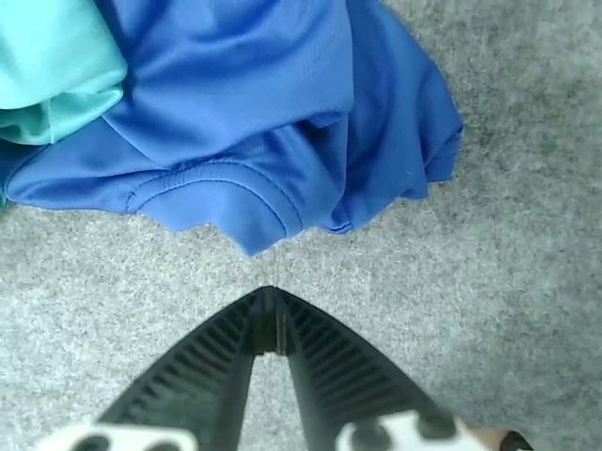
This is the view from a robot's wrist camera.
Operator: what is distance of the spot at [560, 170] to the camera
Answer in millimeters.
Robot: 180
Operator: The spot at [295, 318] and the spot at [35, 251]: which of them is farther from the lens?
Robot: spot at [35, 251]
Operator: the depth at the spot at [275, 140] (millimeters)?
Robot: 154
